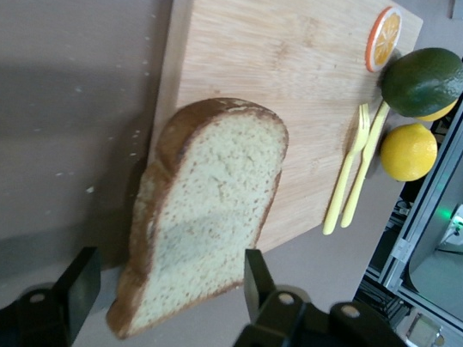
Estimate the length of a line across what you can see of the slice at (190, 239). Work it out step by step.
Physical size ≈ 14.2 cm
Endpoints: (164, 318), (237, 100)
Size in pixels = sqrt((237 - 164)^2 + (318 - 100)^2) = 230 px
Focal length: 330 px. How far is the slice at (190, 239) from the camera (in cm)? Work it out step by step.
Distance from the camera = focal length * physical size / size in pixels = 330 * 14.2 / 230 = 20.4 cm
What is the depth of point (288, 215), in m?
0.311
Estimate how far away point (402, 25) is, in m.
0.324
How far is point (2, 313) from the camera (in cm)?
11.1
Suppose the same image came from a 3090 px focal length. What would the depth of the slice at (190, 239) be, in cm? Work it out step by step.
Distance from the camera = focal length * physical size / size in pixels = 3090 * 14.2 / 230 = 190.8 cm
